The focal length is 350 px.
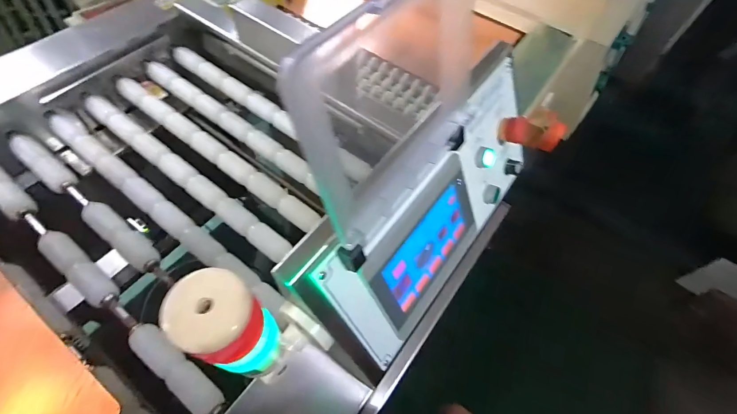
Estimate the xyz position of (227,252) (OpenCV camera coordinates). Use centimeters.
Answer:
(-26.2, 8.5, 64.5)

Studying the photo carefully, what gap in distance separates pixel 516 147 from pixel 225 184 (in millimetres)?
561

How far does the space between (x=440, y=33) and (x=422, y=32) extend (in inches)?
2.27

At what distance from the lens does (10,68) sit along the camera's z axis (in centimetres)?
86.4

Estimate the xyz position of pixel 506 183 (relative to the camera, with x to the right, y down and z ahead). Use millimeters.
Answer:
(229, -39, 575)

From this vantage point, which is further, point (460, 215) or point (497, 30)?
point (497, 30)

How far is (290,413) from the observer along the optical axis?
0.46 m

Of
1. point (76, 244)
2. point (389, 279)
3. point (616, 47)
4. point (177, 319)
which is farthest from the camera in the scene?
point (616, 47)

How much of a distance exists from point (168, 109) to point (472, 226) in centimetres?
72.1

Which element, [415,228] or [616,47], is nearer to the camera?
[415,228]

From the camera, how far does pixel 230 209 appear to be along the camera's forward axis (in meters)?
0.67

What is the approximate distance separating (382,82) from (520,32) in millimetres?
468

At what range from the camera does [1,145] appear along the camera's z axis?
2.515 feet

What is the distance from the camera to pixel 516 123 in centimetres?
50.3

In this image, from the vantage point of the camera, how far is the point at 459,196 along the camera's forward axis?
467 mm

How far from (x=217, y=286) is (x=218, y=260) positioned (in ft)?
1.53

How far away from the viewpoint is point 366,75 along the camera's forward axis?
0.95 metres

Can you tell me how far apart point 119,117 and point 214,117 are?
0.20 metres

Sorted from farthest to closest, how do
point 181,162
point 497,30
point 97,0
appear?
point 97,0 → point 497,30 → point 181,162

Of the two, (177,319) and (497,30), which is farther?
(497,30)

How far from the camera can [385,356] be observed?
42.6 cm

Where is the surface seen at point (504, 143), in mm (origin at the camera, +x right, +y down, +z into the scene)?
(216, -100, 548)

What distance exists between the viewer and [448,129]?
382mm
